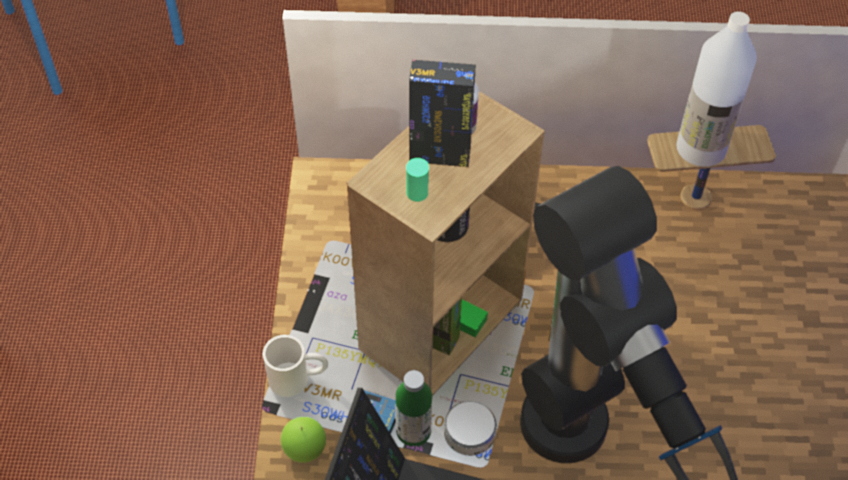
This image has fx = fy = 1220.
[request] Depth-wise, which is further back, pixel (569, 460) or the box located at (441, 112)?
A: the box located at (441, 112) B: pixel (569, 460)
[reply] B
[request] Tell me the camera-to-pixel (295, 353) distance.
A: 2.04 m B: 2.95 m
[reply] A
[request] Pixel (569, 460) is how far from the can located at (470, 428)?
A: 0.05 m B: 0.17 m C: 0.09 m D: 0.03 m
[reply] B
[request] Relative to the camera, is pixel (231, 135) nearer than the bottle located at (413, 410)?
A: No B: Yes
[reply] A
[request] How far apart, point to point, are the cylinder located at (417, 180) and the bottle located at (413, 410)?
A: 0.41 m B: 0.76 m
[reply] A
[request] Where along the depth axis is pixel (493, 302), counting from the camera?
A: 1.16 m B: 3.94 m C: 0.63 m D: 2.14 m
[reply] D
